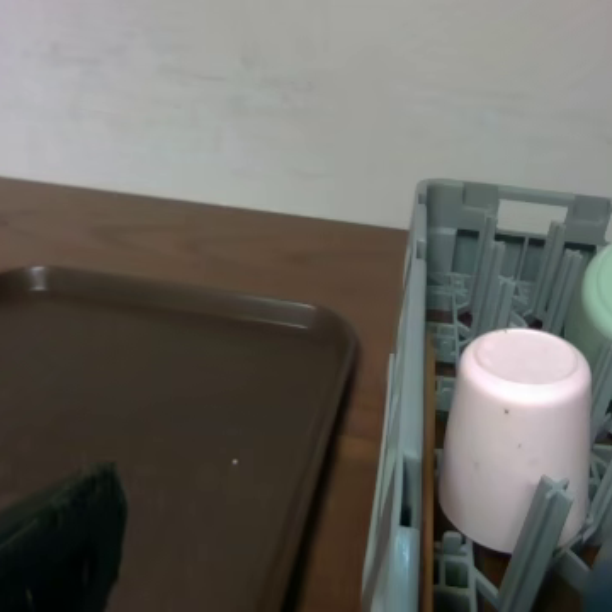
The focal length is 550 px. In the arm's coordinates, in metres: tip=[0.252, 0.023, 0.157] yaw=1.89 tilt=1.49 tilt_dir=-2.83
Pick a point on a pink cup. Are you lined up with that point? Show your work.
Pink cup: at (519, 410)
Where the gripper would land if lowered vertically: below the image
Error right in the image ~ 0.060 m
Error up in the image ~ 0.110 m
Image right, in the arm's axes = (cos(yaw), sin(yaw)) = (cos(1.89), sin(1.89)) = (-0.314, 0.949)
Image up, in the arm's axes = (-sin(yaw), cos(yaw)) = (-0.949, -0.314)
Move = error right * image right + error up * image up = 0.060 * (-0.314, 0.949) + 0.110 * (-0.949, -0.314) = (-0.123, 0.022) m
Goal = tip + move = (0.252, 0.023) + (-0.123, 0.022) = (0.129, 0.045) m
Distance to move = sqrt((-0.123)**2 + 0.022**2) = 0.125 m
Lined up (within 0.02 m)? 0.125 >= 0.02, so no
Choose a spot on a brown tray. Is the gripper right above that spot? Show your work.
Brown tray: at (62, 371)
Where the gripper would land if lowered vertically: below the image
Error right in the image ~ -0.203 m
Error up in the image ~ 0.228 m
Image right, in the arm's axes = (cos(yaw), sin(yaw)) = (cos(1.89), sin(1.89)) = (-0.314, 0.949)
Image up, in the arm's axes = (-sin(yaw), cos(yaw)) = (-0.949, -0.314)
Move = error right * image right + error up * image up = -0.203 * (-0.314, 0.949) + 0.228 * (-0.949, -0.314) = (-0.153, -0.264) m
Goal = tip + move = (0.252, 0.023) + (-0.153, -0.264) = (0.099, -0.241) m
Distance to move = sqrt((-0.153)**2 + (-0.264)**2) = 0.305 m
Lined up (within 0.02 m)? 0.305 >= 0.02, so no
